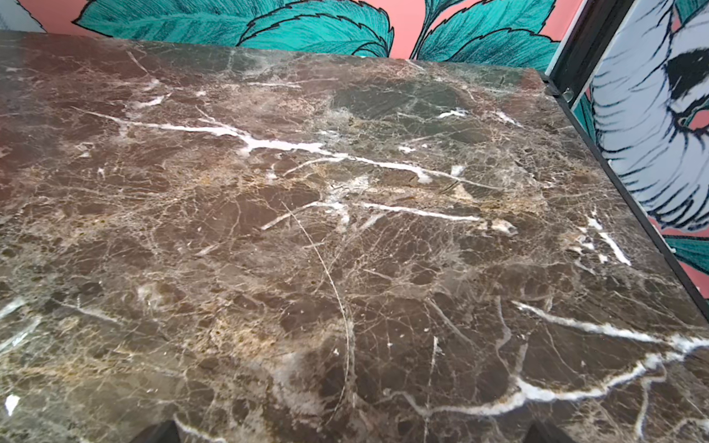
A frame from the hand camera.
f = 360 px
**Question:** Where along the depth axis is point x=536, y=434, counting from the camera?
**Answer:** 8.3 cm

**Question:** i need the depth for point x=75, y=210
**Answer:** 21.6 cm

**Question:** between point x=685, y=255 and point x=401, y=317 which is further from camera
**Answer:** Point x=685, y=255

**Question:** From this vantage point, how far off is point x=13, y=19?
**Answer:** 37.7 cm

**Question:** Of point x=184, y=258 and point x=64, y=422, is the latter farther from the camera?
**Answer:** Nope

